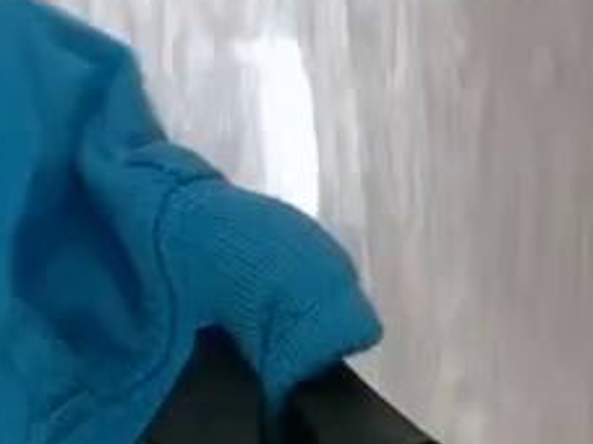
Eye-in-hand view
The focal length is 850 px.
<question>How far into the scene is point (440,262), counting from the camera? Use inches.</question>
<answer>About 8.9 in</answer>
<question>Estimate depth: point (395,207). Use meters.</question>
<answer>About 0.222 m</answer>
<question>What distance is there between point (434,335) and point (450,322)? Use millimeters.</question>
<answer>About 5 mm</answer>
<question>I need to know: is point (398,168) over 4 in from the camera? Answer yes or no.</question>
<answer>Yes</answer>
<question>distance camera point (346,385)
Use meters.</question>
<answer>About 0.090 m</answer>
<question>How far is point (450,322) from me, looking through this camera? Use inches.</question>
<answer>About 8.9 in</answer>
